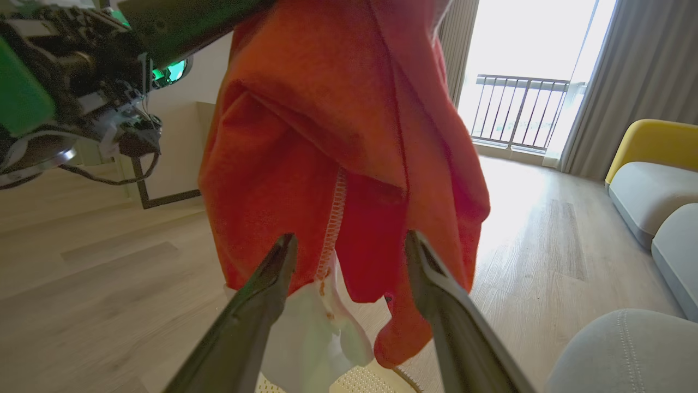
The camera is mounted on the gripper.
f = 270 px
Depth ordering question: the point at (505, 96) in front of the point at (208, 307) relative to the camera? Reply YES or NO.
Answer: NO
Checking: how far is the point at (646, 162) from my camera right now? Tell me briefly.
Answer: 1.83 m.
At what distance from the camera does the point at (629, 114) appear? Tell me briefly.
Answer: Maybe 2.48 m.
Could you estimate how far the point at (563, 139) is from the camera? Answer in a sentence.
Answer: That's 2.91 m.
